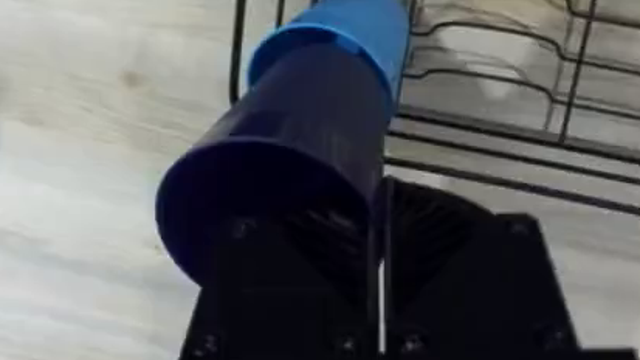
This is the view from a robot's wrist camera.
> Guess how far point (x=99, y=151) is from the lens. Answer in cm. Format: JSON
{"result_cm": 44.8}
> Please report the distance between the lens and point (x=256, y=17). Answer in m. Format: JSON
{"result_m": 0.392}
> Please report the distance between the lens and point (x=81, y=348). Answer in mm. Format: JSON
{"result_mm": 497}
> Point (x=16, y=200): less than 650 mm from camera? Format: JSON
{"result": true}
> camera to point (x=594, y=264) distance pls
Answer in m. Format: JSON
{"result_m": 0.379}
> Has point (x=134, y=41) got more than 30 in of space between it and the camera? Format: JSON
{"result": false}
